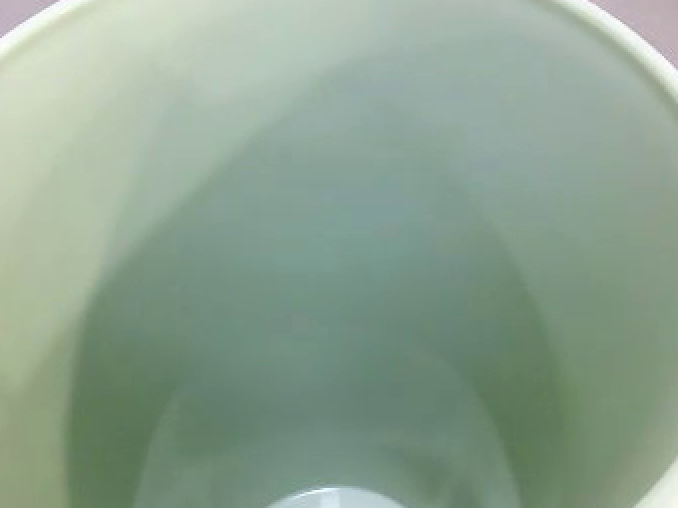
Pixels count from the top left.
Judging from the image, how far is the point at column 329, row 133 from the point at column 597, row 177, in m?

Close to 0.048 m.

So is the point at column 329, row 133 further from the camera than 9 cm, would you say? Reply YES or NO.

YES

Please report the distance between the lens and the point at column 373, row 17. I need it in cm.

Depth: 11.5 cm.

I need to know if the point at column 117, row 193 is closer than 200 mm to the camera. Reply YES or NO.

YES

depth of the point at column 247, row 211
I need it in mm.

137 mm or so.

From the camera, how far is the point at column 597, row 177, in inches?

4.1 in from the camera.

